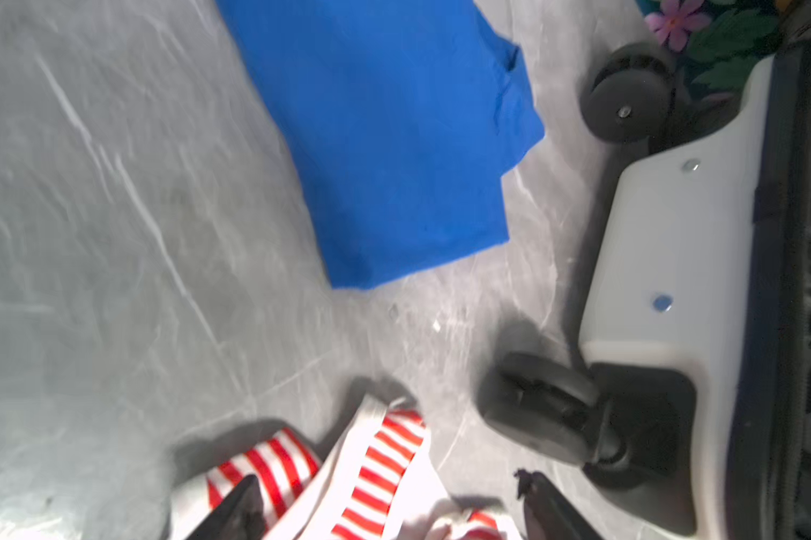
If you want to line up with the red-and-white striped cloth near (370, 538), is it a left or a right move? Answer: Left
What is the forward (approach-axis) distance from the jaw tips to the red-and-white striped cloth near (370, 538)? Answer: 45 mm
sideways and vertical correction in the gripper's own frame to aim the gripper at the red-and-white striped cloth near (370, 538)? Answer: 13 mm left and 93 mm down
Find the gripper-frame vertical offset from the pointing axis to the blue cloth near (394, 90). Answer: 91 mm up
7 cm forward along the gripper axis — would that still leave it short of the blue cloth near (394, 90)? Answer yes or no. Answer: Yes
